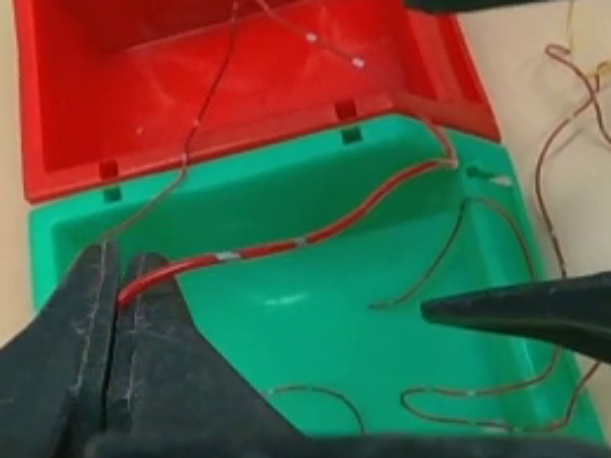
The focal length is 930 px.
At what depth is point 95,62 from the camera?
1.412 ft

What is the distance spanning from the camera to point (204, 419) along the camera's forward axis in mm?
81

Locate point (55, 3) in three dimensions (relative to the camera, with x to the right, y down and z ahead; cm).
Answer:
(-11.1, -10.0, 39.4)

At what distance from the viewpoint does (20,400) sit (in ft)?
0.276

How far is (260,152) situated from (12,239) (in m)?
0.155

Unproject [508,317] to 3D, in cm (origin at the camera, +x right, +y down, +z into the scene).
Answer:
(4.4, 1.9, 21.7)

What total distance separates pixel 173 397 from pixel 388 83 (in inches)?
13.36

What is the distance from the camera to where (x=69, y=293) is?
116 millimetres

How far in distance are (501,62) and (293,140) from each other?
0.430 feet

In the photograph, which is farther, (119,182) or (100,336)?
(119,182)

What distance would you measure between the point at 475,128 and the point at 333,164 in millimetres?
62

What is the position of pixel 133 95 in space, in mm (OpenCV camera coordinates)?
(-82, -64, 431)

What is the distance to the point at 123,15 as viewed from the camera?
0.414 m

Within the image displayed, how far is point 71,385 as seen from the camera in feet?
0.289

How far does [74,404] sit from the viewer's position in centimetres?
8.3

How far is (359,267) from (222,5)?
0.139 m

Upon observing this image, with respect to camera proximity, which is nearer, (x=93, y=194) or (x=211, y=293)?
(x=93, y=194)

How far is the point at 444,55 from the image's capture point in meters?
0.379

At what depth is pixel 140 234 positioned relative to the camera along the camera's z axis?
13.75 inches

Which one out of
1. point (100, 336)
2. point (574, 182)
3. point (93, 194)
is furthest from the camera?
point (574, 182)

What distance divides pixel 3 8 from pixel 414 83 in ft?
0.742

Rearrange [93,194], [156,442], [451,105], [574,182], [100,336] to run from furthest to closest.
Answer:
[574,182] → [451,105] → [93,194] → [100,336] → [156,442]

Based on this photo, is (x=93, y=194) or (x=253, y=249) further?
(x=253, y=249)
